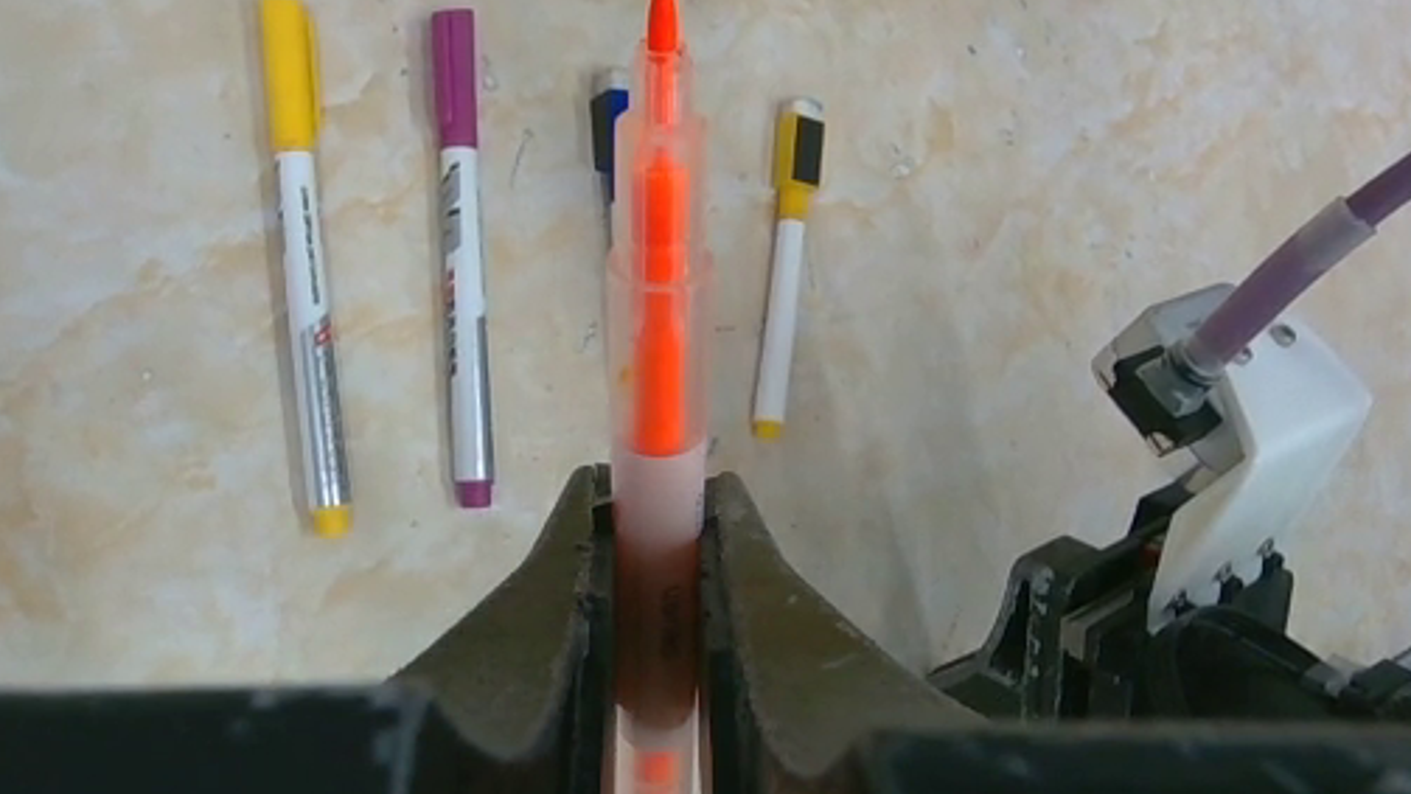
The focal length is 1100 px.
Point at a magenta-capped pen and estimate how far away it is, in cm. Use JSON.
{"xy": [455, 23], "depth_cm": 30.4}
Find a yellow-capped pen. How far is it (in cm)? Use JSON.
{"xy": [798, 122], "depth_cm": 35.8}
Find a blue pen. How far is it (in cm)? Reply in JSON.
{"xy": [610, 85], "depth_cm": 33.2}
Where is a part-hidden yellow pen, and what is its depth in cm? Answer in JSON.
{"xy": [287, 35], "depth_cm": 28.3}
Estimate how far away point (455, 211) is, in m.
0.302
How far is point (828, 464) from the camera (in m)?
0.366
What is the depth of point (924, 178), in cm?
39.8
